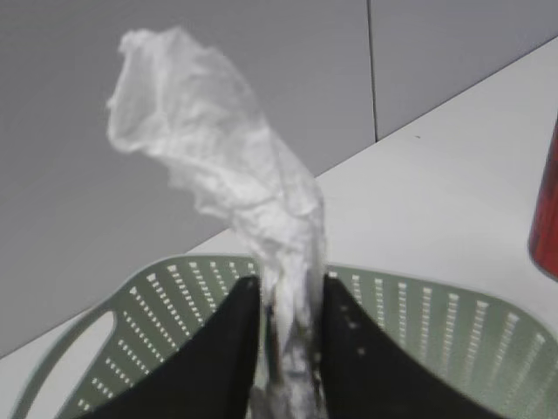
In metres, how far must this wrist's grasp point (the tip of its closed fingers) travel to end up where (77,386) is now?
0.155

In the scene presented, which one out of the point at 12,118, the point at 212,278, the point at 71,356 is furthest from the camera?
the point at 71,356

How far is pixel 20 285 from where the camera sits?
33.5 centimetres

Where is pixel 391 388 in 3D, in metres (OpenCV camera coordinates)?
(0.017, 0.030, 0.069)

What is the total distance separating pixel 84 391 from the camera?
0.217 m

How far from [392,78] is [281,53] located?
0.132 m

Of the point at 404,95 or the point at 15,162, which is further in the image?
the point at 404,95

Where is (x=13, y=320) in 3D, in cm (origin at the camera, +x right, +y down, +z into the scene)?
(-21.3, 9.8, 34.2)

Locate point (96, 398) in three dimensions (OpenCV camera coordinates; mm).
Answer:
(-95, 103, 222)

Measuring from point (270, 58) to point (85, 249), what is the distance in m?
0.210

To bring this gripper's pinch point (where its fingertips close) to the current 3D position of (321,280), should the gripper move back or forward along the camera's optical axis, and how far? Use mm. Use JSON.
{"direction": "back", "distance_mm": 17}

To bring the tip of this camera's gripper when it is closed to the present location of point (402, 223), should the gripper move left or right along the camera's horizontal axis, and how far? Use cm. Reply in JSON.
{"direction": "right", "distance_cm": 9.6}

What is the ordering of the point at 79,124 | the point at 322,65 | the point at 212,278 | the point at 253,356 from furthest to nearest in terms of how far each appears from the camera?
the point at 322,65 → the point at 79,124 → the point at 212,278 → the point at 253,356

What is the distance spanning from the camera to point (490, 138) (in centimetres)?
40.8

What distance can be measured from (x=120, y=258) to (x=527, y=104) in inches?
16.53

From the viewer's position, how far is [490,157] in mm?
388

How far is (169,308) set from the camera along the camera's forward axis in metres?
0.247

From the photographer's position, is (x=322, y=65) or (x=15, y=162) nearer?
(x=15, y=162)

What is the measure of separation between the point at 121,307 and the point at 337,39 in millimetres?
260

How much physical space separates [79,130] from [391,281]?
21.9 cm

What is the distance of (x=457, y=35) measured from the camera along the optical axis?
426 mm

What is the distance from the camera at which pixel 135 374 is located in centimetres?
24.7

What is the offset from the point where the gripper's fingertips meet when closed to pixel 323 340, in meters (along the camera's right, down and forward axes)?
(0.008, 0.003, -0.013)

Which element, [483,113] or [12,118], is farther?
[483,113]

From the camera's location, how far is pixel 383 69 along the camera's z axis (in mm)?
397

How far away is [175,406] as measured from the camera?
63 millimetres

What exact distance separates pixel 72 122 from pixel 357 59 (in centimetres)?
23.5
